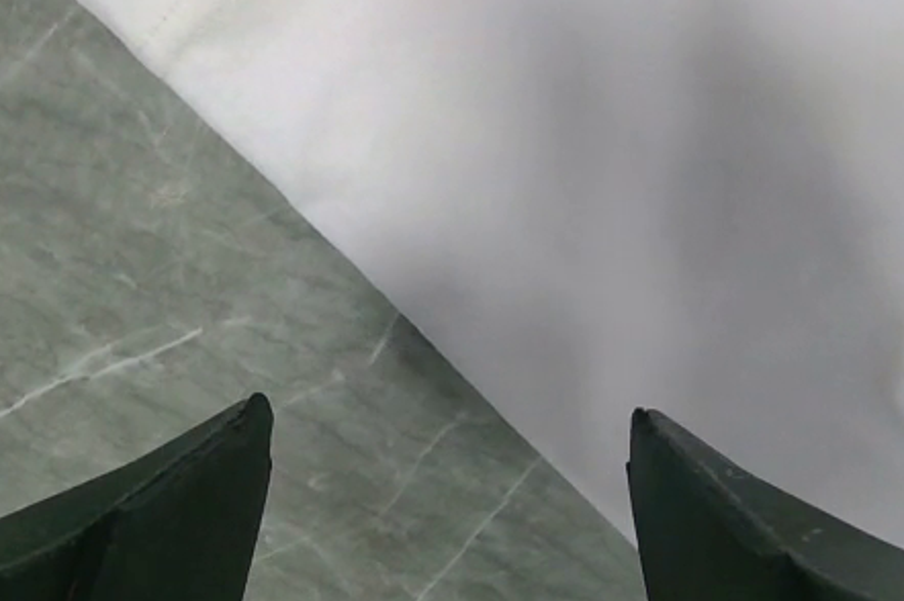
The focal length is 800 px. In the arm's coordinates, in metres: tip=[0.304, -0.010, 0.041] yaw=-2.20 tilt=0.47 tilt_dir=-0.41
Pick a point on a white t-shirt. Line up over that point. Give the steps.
White t-shirt: pixel (725, 129)
Spot straight below the gripper: (473, 340)
Error right in the picture ≈ 0.049 m
Error up in the picture ≈ 0.050 m
Picture right, in the arm's axes = (cos(yaw), sin(yaw)) = (cos(-2.20), sin(-2.20)) = (-0.589, -0.808)
Picture up, in the arm's axes = (-sin(yaw), cos(yaw)) = (0.808, -0.589)
Move = error right × picture right + error up × picture up = 0.049 × (-0.589, -0.808) + 0.050 × (0.808, -0.589) = (0.012, -0.069) m
Target = tip + move = (0.304, -0.010) + (0.012, -0.069) = (0.316, -0.079) m
Distance to move = √(0.012² + (-0.069)²) = 0.070 m
Lined up before the move (within 0.02 m)? 0.070 ≥ 0.02, so no
